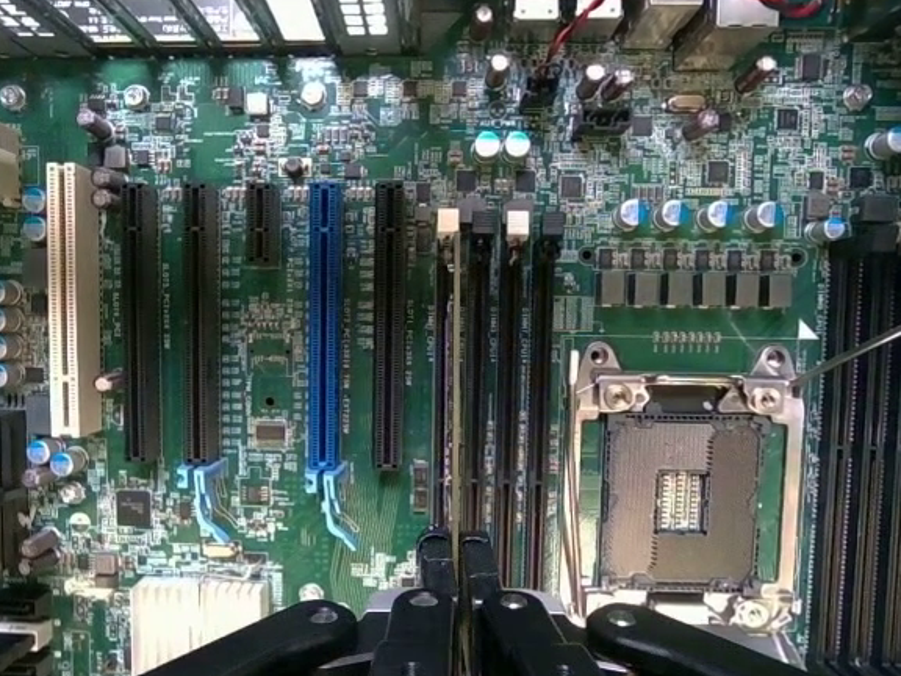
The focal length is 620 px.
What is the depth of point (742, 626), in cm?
19.6
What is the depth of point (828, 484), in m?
0.191
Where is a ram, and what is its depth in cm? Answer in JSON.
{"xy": [459, 393], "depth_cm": 19.7}
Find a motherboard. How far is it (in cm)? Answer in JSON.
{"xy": [277, 379], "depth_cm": 20.3}
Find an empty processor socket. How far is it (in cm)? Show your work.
Position in the image: (682, 493)
Opposite edges: (680, 585), (688, 415)
Size in the image = sqrt((688 - 680)**2 + (585 - 415)**2) = 170 px
Real size ~ 5.6 cm
Depth = focal length * real size / size in the image = 620 * 5.6 / 170 = 20.4 cm
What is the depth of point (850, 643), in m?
0.197
